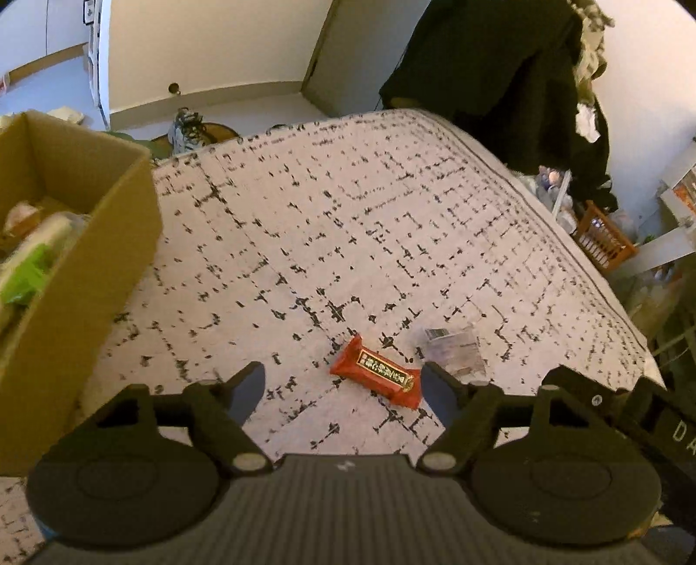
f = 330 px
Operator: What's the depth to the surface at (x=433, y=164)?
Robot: 39.0 centimeters
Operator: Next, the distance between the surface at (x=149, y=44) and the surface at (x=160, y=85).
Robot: 18.5 centimeters
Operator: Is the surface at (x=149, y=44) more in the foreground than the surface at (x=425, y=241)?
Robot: No
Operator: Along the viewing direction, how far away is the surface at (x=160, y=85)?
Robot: 85.9 centimeters
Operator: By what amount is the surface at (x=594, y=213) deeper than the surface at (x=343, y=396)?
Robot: 23.0 centimeters
